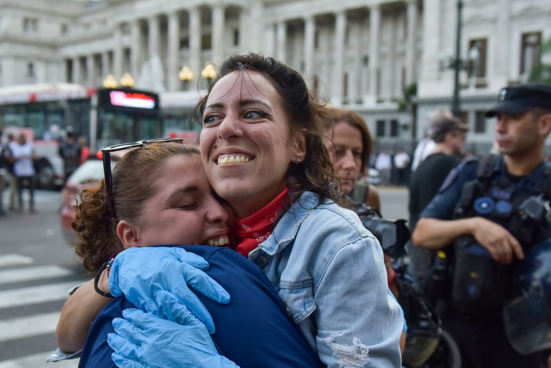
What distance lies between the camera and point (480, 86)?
38.9 meters

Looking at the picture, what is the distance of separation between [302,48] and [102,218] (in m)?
58.6

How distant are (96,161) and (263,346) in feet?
26.3

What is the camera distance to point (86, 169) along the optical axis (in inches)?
338

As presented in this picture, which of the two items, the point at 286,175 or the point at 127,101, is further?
the point at 127,101

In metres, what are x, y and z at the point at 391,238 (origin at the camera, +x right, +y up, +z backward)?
(0.47, -0.22, -2.22)

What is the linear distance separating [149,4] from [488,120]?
42.5 m

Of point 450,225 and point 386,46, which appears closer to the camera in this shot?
point 450,225

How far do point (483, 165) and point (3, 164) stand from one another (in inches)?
504

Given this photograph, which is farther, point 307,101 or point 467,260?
point 467,260

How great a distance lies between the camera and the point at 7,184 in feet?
67.6

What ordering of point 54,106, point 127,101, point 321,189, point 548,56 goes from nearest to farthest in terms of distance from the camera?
1. point 321,189
2. point 127,101
3. point 54,106
4. point 548,56

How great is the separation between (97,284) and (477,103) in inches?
1551

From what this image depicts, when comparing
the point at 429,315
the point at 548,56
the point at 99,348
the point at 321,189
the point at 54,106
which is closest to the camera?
the point at 99,348

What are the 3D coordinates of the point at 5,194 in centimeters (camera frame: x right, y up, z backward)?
(-993, -39, -1971)

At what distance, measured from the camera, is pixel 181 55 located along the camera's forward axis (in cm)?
6367

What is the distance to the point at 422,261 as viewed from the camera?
3887mm

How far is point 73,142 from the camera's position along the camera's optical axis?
599 inches

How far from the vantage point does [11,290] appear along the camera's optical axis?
687cm

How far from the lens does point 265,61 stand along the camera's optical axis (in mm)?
1671

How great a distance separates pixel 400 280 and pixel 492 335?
0.70m

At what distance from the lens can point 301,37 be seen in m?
58.5

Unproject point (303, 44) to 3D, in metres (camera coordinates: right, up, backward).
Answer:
(2.94, 14.68, -58.32)
